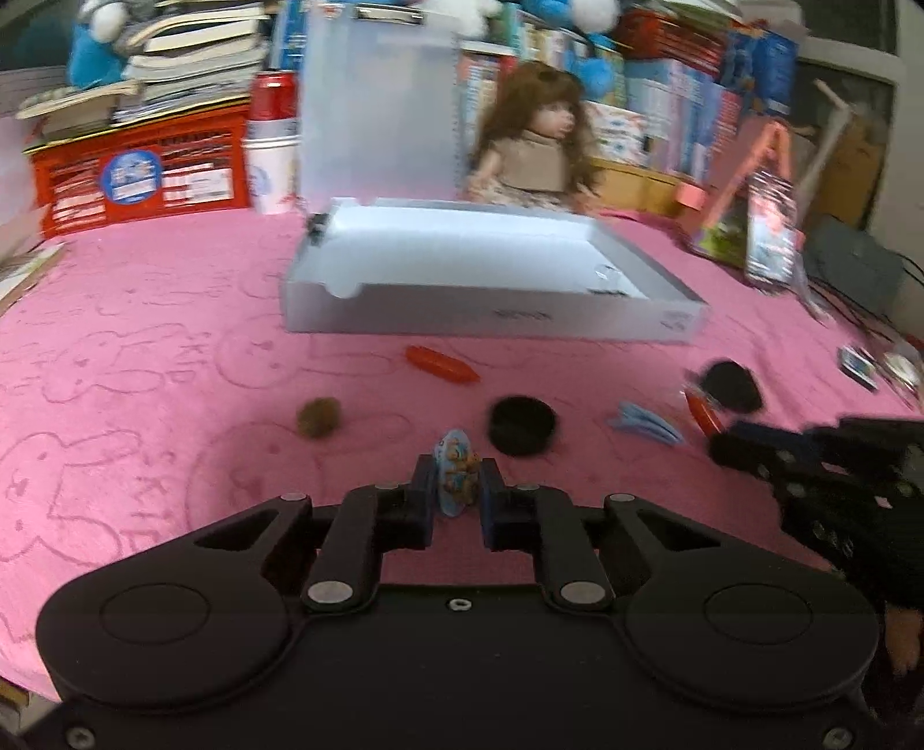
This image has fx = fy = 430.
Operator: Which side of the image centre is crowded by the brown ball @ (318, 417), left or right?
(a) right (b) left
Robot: b
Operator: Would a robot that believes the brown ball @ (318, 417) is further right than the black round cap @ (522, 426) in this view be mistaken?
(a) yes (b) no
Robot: a
